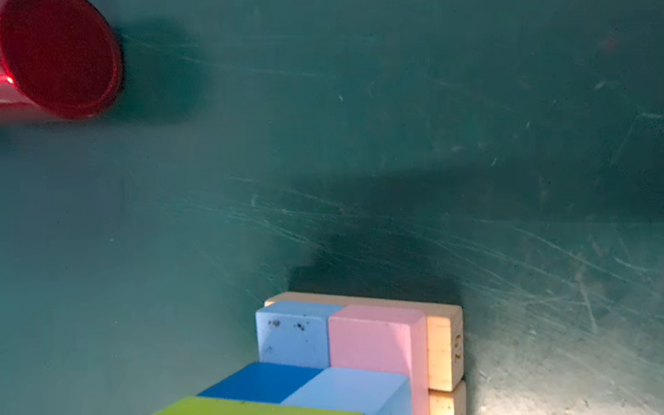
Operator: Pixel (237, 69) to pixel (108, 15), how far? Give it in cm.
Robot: 7.3 cm
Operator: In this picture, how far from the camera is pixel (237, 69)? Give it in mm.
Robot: 203 mm
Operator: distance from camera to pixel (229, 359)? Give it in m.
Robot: 0.221 m
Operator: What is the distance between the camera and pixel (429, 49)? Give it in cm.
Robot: 16.0 cm
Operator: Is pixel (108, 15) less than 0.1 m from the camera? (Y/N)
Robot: N
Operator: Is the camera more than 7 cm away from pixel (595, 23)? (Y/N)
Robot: Y
